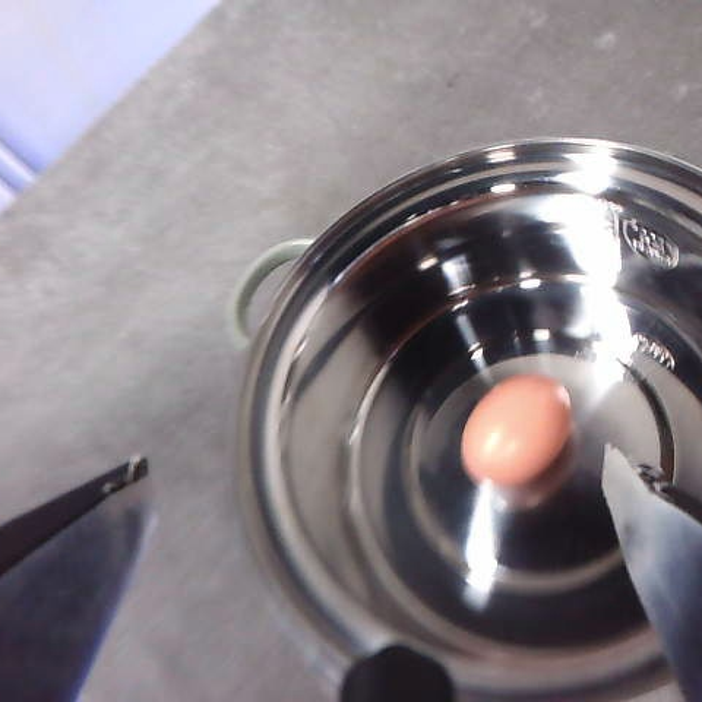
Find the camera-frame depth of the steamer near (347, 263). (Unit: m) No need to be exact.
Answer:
0.32 metres
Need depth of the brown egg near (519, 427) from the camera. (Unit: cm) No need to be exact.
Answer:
30 centimetres
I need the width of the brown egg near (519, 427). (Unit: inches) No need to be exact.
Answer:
2 inches
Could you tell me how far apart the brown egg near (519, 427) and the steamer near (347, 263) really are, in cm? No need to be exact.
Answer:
11 centimetres
